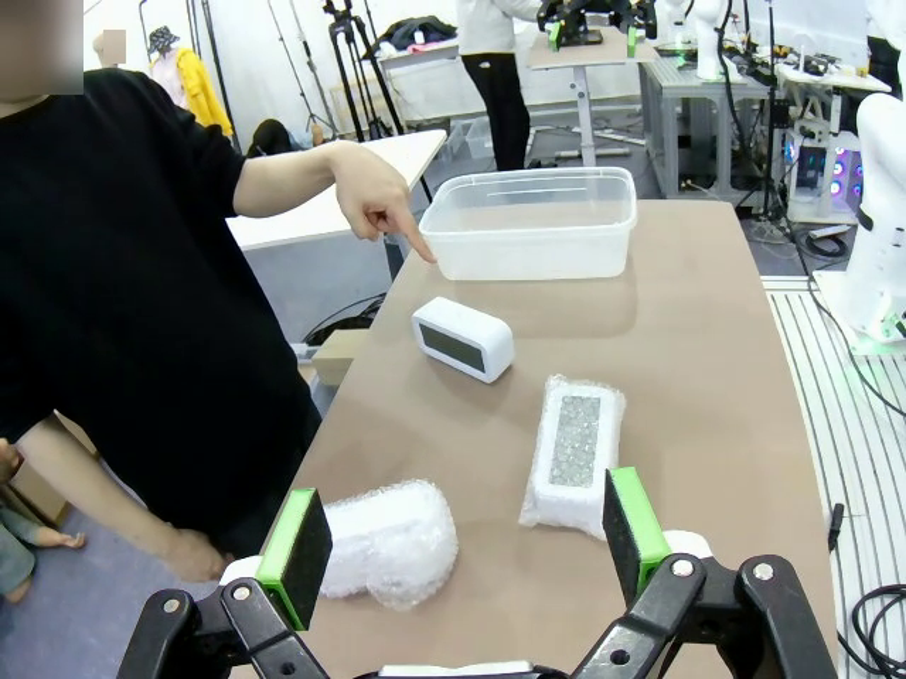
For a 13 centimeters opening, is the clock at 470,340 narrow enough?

yes

